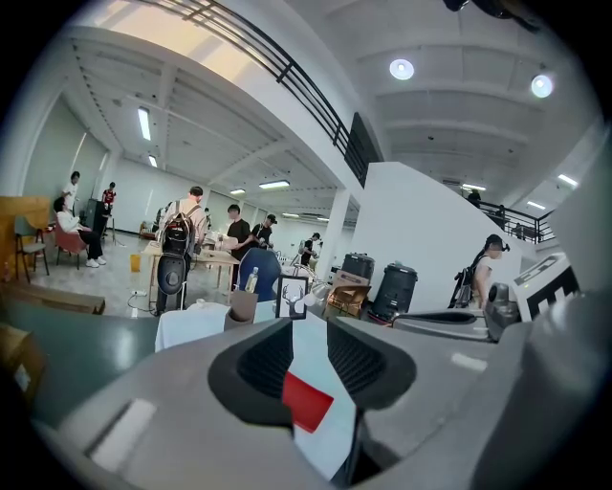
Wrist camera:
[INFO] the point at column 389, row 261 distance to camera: 109.4in
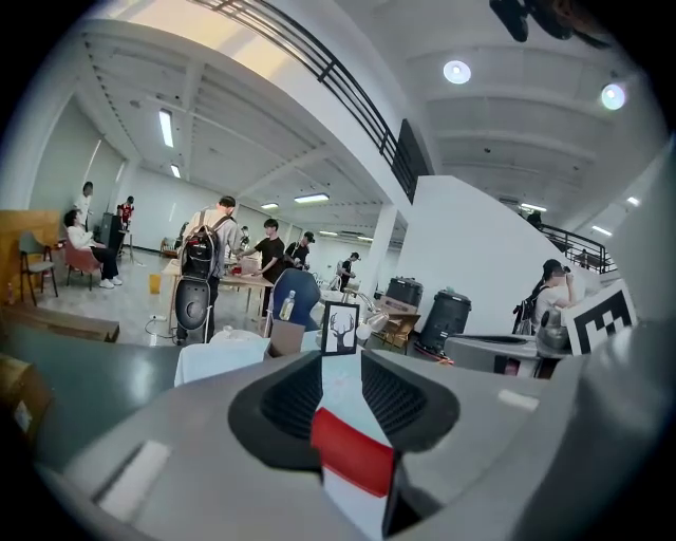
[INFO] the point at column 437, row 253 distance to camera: 110.0in
